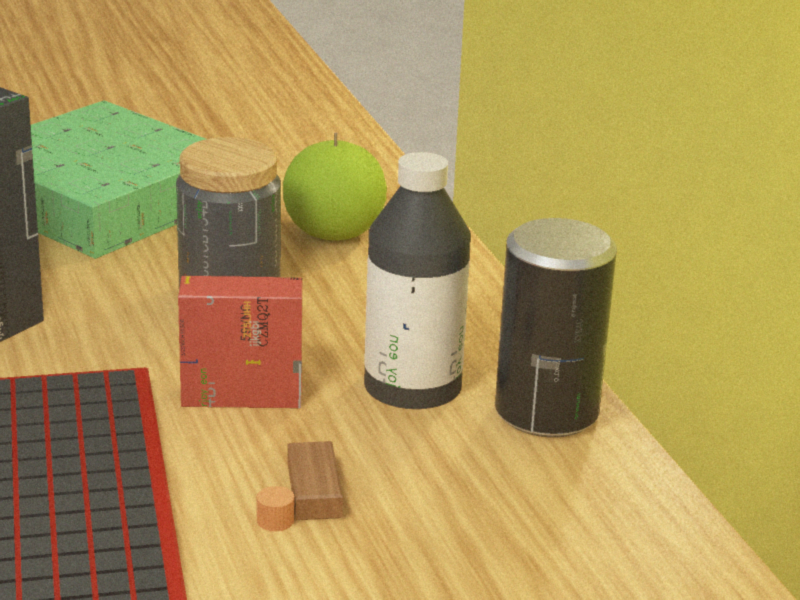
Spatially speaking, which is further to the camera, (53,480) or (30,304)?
(30,304)

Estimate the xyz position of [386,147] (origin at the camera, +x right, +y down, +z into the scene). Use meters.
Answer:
(-0.012, -0.130, 1.451)

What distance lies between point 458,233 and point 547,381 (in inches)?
4.11

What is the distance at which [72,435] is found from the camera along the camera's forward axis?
999 millimetres

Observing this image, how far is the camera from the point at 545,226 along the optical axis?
1.03 metres

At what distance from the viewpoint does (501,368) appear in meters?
1.05

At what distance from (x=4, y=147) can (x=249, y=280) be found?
0.593ft

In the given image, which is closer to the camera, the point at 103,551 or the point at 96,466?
the point at 103,551

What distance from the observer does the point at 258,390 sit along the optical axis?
3.479 feet

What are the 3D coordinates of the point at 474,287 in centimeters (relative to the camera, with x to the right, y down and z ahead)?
(5.4, -0.9, 122.5)

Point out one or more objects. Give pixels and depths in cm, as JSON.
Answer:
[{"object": "cap", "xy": [275, 508], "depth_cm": 94.3}, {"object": "can", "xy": [554, 326], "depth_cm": 100.9}]

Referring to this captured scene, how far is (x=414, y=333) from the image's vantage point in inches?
41.23

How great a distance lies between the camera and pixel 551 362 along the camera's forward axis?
40.15 inches

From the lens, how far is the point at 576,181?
1.81 m

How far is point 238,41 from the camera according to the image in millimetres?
1678

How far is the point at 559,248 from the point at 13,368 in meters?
0.36

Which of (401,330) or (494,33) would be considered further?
(494,33)

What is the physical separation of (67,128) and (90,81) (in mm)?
225
